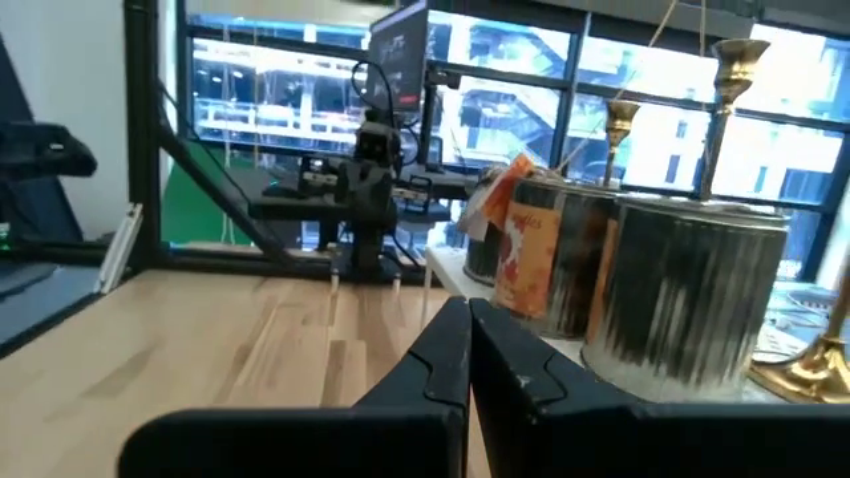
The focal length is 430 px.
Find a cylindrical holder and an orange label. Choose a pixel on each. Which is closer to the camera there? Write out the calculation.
Cylindrical holder: at (671, 339), depth ≈ 19.2 cm
Orange label: at (533, 223), depth ≈ 26.4 cm
Comparison: 19.2 < 26.4
Answer: cylindrical holder
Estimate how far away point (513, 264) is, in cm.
27.5
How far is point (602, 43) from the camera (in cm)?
380.6
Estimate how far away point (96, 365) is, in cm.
43.2
